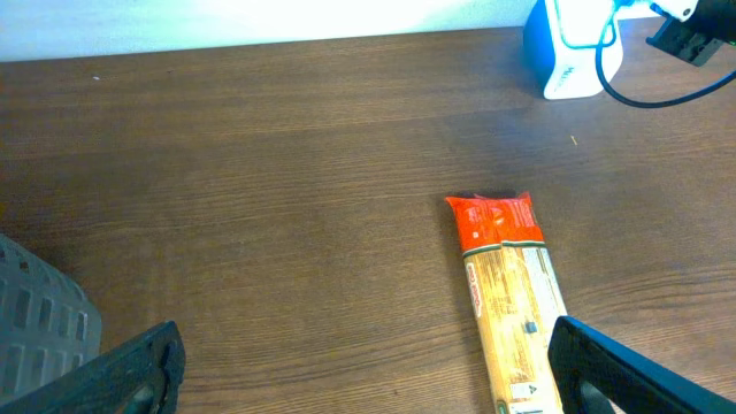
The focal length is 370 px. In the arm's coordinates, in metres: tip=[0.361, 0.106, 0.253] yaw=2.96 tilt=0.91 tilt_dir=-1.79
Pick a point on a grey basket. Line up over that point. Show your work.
Grey basket: at (50, 316)
Spot straight below the gripper: (353, 376)
Gap right in the picture ≈ -0.214 m
Gap up in the picture ≈ 0.032 m
Picture right, in the arm's axes = (cos(yaw), sin(yaw)) = (cos(2.96), sin(2.96)) = (-0.984, 0.181)
Picture up, in the arm's axes = (-sin(yaw), cos(yaw)) = (-0.181, -0.984)
Move = gap right · picture right + gap up · picture up = -0.214 · (-0.984, 0.181) + 0.032 · (-0.181, -0.984) = (0.205, -0.070) m
Goal = tip + move = (0.361, 0.106) + (0.205, -0.070) = (0.566, 0.036) m
Length of the move = √(0.205² + (-0.070)²) = 0.217 m
Already lined up (within 0.02 m)? 0.217 ≥ 0.02, so no
